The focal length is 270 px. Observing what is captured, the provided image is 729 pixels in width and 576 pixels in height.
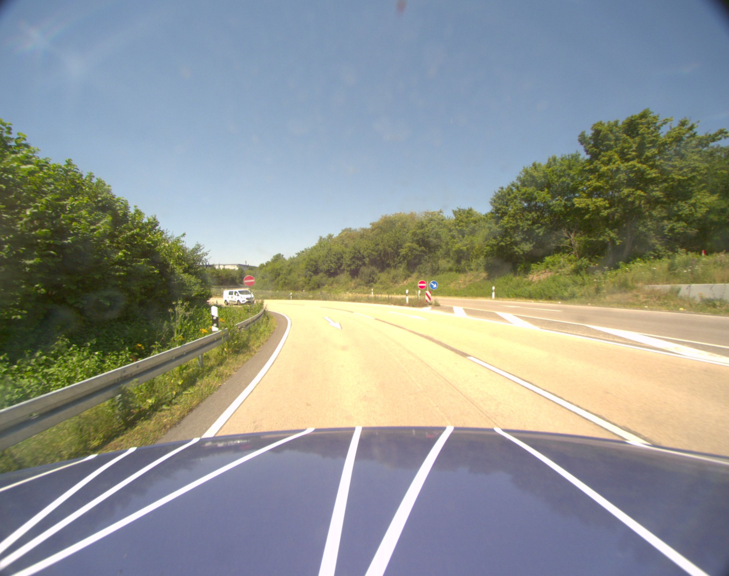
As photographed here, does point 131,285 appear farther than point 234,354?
Yes

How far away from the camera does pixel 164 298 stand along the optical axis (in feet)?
35.5

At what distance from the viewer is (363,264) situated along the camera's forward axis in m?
62.2

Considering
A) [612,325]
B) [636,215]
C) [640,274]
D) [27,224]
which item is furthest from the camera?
[636,215]

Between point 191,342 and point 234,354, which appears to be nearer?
point 234,354

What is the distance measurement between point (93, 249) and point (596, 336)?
43.5 feet

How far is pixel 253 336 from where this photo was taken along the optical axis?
9069 millimetres

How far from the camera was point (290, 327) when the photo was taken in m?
12.5

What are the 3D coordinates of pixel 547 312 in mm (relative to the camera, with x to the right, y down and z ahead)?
(9133, 1214, 13658)

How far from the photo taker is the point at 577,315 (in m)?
12.2

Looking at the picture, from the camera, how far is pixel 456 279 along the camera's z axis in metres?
37.9

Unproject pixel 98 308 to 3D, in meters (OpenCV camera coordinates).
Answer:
(-6.91, 0.54, 6.89)

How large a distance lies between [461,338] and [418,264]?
42311 millimetres

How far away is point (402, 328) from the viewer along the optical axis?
10502 millimetres

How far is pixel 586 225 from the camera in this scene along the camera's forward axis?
25.1m

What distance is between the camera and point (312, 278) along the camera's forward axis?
2793 inches

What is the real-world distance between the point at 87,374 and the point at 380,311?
46.7 ft

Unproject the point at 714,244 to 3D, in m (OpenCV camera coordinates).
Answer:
(36.48, -4.54, 29.00)

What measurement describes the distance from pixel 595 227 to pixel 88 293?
33.3 m

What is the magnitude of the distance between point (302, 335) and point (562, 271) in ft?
79.4

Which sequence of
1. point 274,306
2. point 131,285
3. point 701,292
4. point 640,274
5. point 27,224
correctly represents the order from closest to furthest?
point 27,224, point 131,285, point 701,292, point 640,274, point 274,306

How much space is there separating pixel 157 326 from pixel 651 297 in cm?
2190

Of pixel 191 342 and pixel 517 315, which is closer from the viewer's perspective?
pixel 191 342
